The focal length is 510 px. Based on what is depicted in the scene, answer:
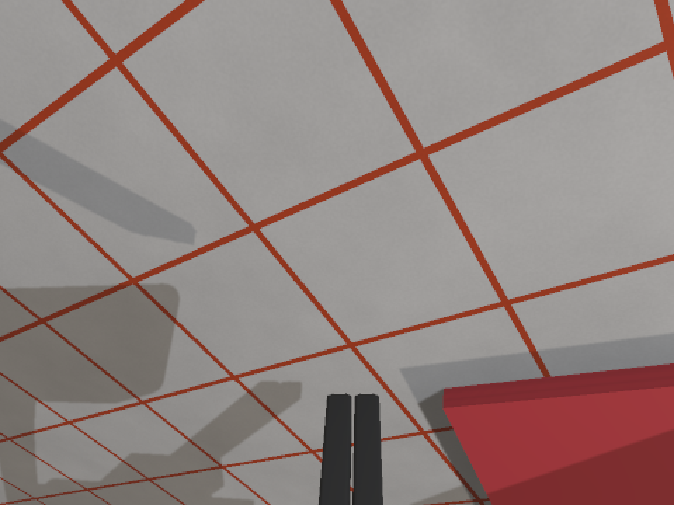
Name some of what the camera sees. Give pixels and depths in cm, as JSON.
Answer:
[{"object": "tile", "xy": [642, 434], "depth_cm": 15.5}]

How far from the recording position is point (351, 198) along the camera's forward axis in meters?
0.13

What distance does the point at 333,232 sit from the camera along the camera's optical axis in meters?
0.14

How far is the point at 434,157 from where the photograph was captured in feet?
0.39

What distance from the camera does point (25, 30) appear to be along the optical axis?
120 millimetres

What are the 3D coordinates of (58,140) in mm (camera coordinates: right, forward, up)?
(-74, 139, 30)

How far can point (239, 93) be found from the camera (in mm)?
119

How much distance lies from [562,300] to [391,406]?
7.6 cm

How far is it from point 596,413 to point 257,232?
0.12m

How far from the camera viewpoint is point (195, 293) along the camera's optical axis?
0.17 meters

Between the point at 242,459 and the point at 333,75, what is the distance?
0.18 meters

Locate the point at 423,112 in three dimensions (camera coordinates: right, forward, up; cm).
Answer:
(1.9, 11.3, 3.1)

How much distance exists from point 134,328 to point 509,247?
133 mm

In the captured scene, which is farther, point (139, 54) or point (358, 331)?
point (358, 331)

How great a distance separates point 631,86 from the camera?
0.329ft

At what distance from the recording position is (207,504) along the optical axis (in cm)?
27.3

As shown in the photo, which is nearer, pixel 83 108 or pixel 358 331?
pixel 83 108
